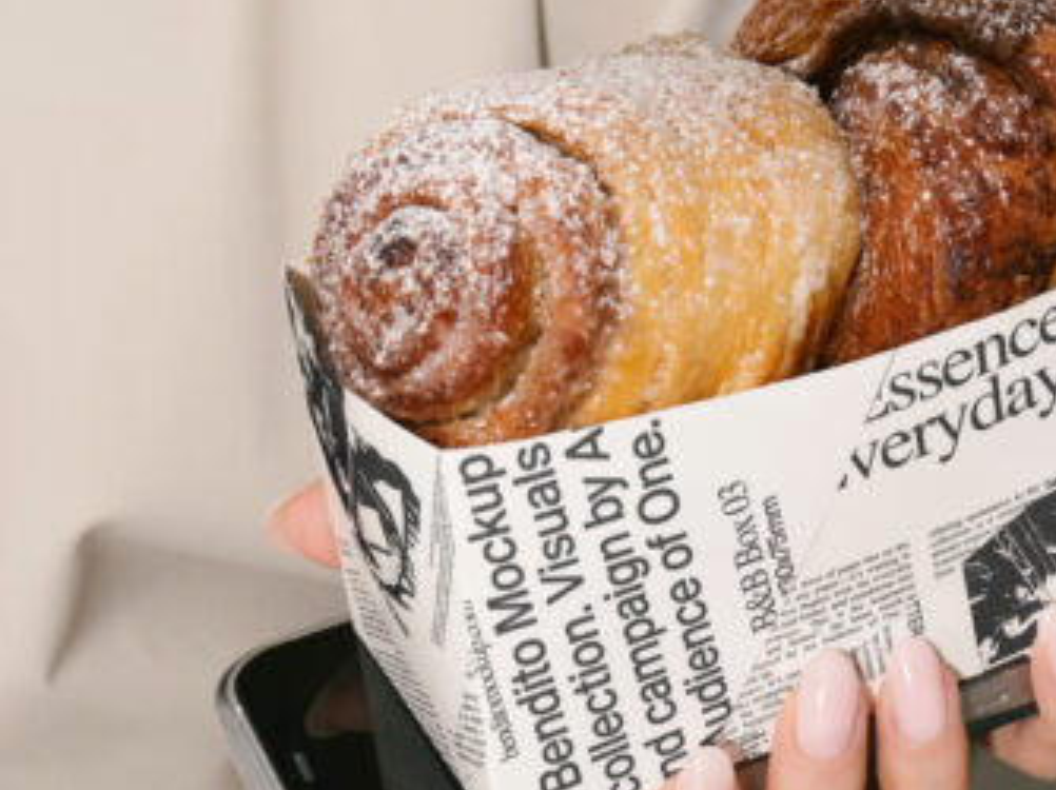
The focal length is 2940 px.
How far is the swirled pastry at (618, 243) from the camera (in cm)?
43.8
